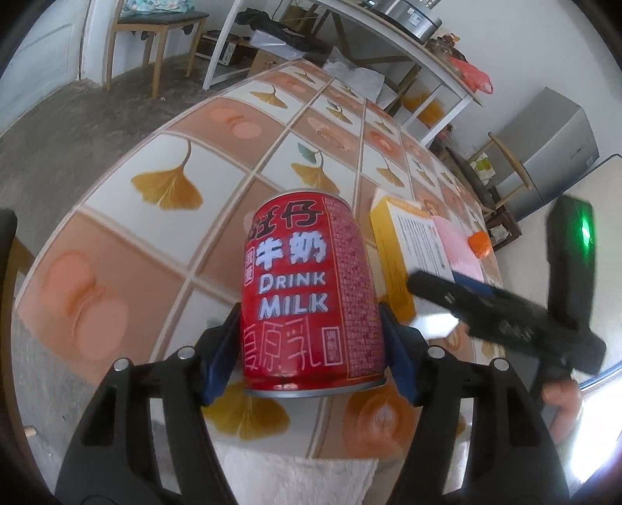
please estimate depth for the milk can @ (311,295)
roughly 85 mm

Can you estimate how far the spot at pixel (217,140) is from the milk can @ (311,295)?
roughly 165 mm

Find the depth of the spot at pixel (222,204).
roughly 152 mm

What depth would a depth sensor at the camera report for the spot at pixel (514,205)?
roughly 1533 mm

So which is further, the spot at pixel (431,75) or the spot at pixel (272,289)?
the spot at pixel (431,75)

At what distance from the camera does the spot at pixel (490,134) appear?
roughly 1081 mm

What is the depth value of the spot at pixel (217,140)?
roughly 178 mm

Please report the distance between the lens and the spot at pixel (494,366).
roughly 61 mm

